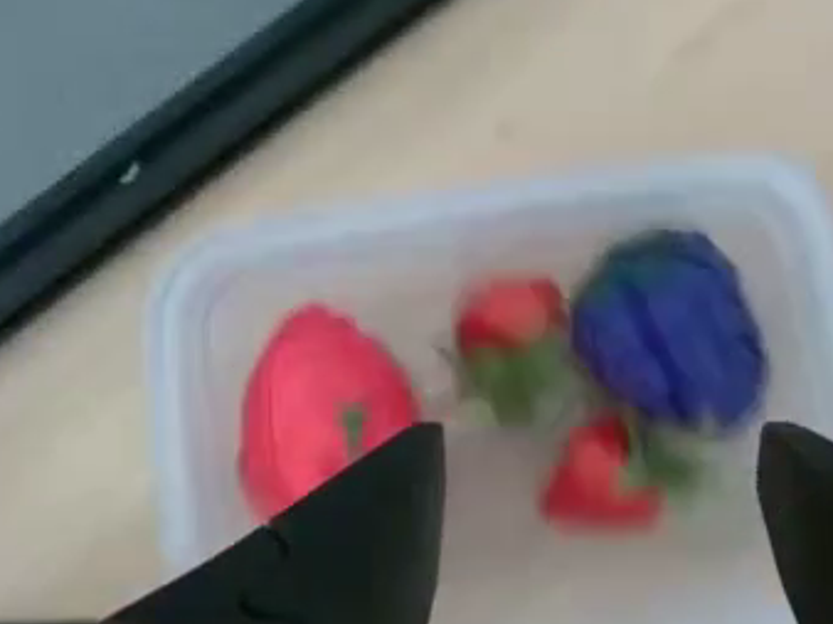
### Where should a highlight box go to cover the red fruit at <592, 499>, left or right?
right

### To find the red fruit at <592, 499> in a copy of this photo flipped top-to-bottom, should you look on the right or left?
right

